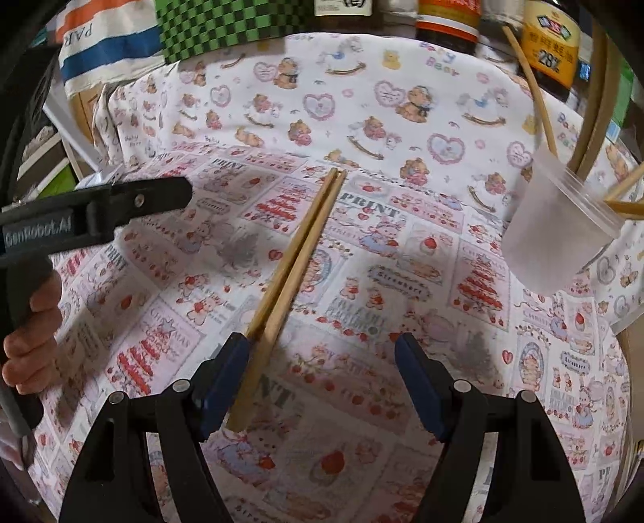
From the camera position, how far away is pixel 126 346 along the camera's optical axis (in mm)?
124

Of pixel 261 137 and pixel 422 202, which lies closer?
pixel 422 202

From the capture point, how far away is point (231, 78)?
20.9cm

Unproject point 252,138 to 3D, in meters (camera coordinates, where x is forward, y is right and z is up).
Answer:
(0.277, -0.091, 0.171)

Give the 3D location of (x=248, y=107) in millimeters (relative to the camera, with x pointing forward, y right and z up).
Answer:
(239, -89, 195)

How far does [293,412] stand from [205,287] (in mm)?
99

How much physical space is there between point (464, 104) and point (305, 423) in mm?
259

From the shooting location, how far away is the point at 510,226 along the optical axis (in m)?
0.175

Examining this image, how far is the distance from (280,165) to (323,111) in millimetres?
77

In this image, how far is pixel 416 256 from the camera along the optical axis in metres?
0.175

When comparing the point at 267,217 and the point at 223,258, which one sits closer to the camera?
the point at 223,258

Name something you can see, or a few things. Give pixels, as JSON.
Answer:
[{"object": "frosted translucent plastic cup", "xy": [551, 233]}]

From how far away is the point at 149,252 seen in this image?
6.91 inches

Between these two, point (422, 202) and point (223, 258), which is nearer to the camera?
point (223, 258)

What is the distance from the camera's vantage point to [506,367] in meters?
0.118

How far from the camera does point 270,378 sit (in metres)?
0.121

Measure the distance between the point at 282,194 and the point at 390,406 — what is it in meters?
0.191

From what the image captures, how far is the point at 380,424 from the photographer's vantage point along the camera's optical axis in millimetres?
106
